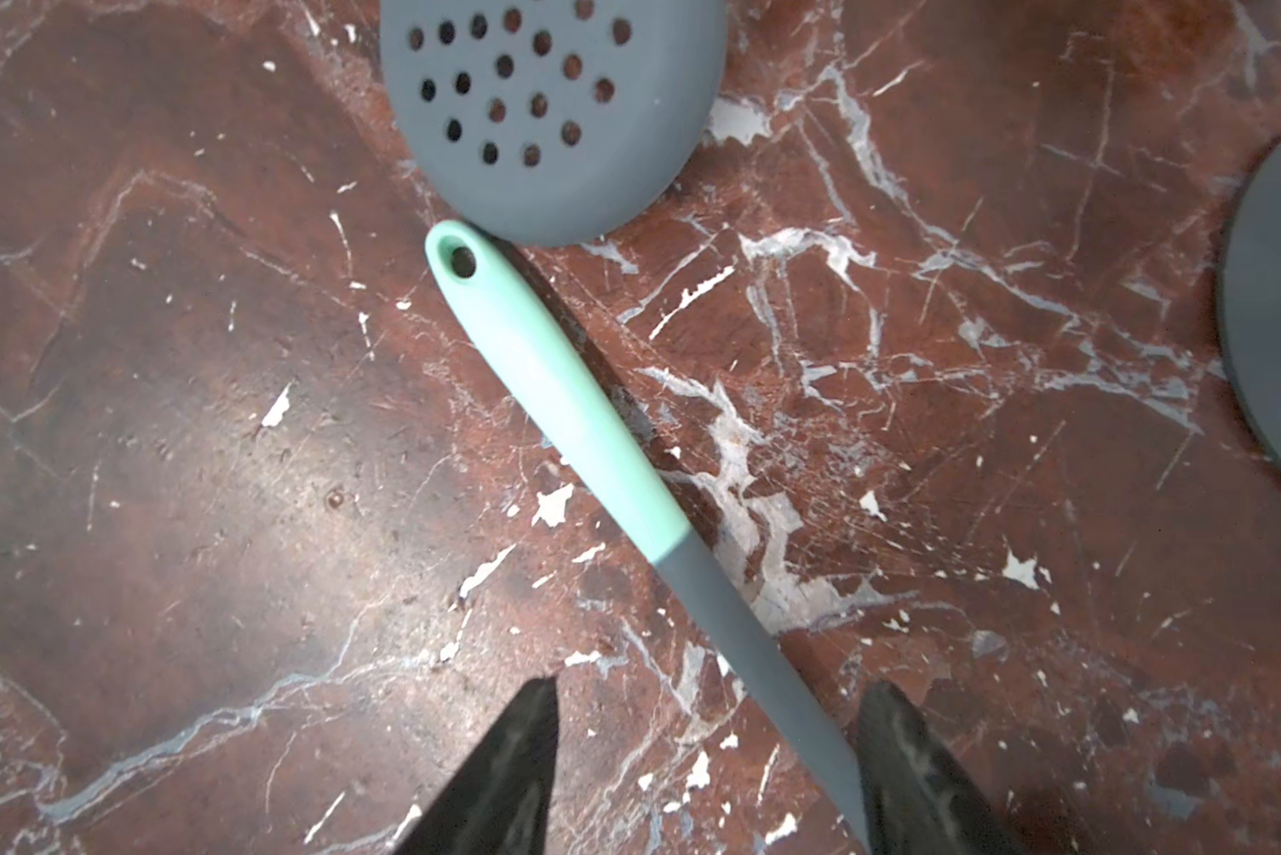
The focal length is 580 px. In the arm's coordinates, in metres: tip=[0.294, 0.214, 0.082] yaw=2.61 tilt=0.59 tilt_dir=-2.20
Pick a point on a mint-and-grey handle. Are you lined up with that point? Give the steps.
Mint-and-grey handle: at (509, 325)
Spot straight below the gripper: (691, 604)
Error right in the picture ≈ -0.052 m
Error up in the picture ≈ 0.071 m
Picture right, in the arm's axes = (cos(yaw), sin(yaw)) = (cos(2.61), sin(2.61)) = (-0.862, 0.507)
Picture up, in the arm's axes = (-sin(yaw), cos(yaw)) = (-0.507, -0.862)
Move = error right × picture right + error up × picture up = -0.052 × (-0.862, 0.507) + 0.071 × (-0.507, -0.862) = (0.009, -0.088) m
Target = tip + move = (0.294, 0.214) + (0.009, -0.088) = (0.303, 0.126) m
Distance to move = √(0.009² + (-0.088)²) = 0.088 m
Lined up (within 0.02 m)? 0.088 ≥ 0.02, so no
